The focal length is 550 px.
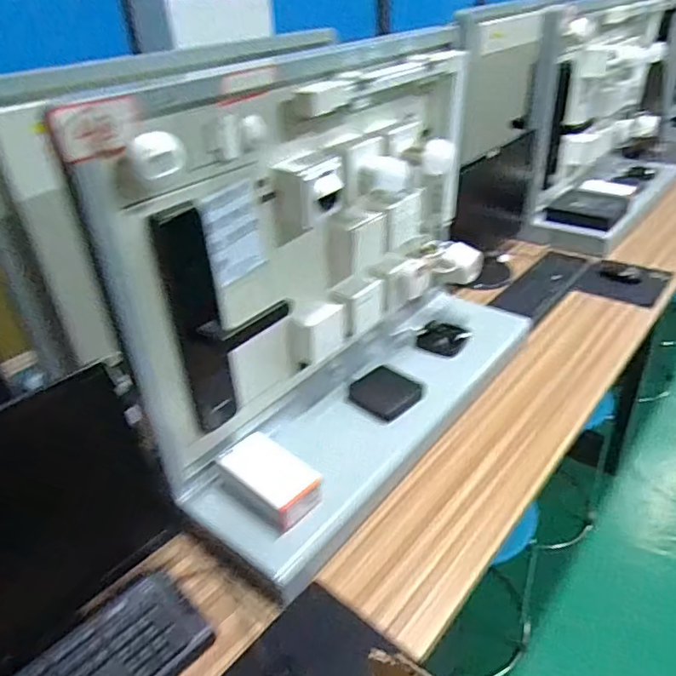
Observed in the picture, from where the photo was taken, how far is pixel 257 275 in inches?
35.12

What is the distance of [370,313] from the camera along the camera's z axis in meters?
1.134

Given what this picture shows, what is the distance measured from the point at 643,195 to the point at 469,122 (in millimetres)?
681

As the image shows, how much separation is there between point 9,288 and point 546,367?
1112 mm

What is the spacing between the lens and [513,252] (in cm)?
180.2

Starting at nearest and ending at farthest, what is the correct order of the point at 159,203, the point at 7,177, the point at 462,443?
the point at 159,203 → the point at 7,177 → the point at 462,443

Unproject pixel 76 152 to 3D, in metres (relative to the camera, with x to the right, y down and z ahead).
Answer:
(-0.289, -0.204, 0.610)

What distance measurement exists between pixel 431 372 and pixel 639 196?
134.2 centimetres

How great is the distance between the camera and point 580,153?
1.936 meters

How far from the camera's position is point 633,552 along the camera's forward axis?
5.813 feet

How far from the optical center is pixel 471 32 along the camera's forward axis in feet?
5.712

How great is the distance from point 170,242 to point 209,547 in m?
0.481

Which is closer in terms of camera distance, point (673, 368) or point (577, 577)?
point (577, 577)

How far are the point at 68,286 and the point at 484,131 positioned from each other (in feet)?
4.761

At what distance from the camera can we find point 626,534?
1835 millimetres

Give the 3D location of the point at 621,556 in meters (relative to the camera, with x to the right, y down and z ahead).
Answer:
(0.904, 0.697, 1.766)

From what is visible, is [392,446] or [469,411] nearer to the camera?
[392,446]

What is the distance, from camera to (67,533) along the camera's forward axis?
3.064 ft

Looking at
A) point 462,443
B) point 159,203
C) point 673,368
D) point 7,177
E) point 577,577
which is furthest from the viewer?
point 673,368

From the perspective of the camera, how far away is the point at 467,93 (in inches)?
73.09

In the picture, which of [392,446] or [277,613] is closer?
[277,613]

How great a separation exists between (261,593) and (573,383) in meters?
0.788

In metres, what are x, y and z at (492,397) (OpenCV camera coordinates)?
(0.328, 0.125, 1.173)
